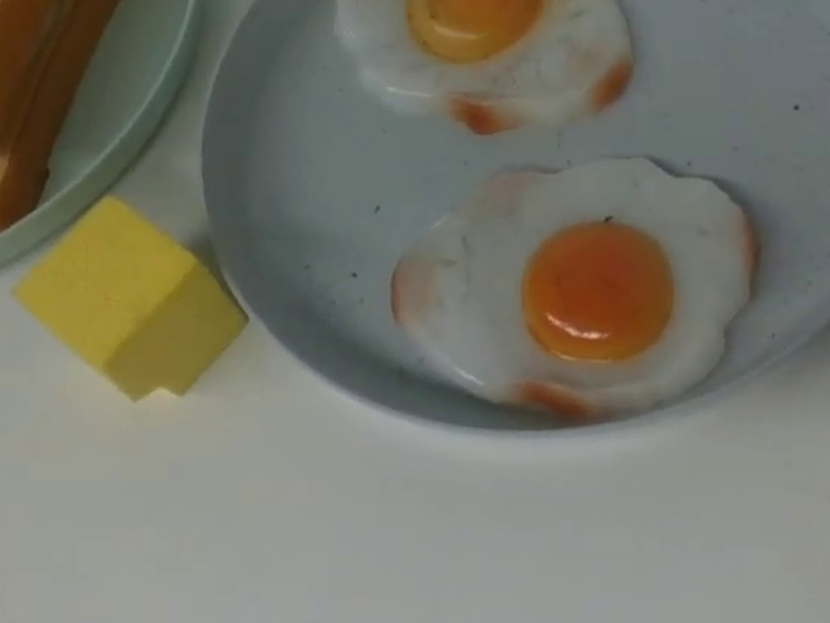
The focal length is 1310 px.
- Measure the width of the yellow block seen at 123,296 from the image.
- 4.8 cm
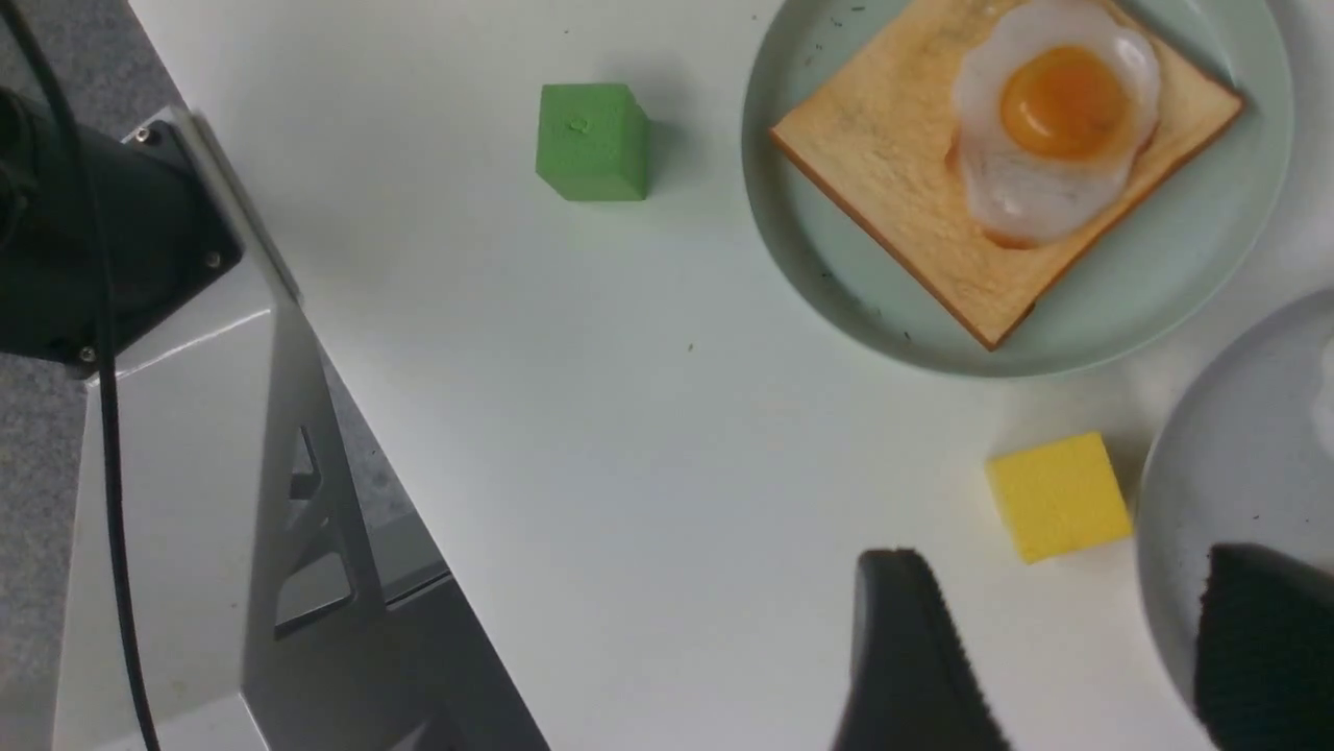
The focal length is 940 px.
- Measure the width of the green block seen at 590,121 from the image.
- 4.4 cm
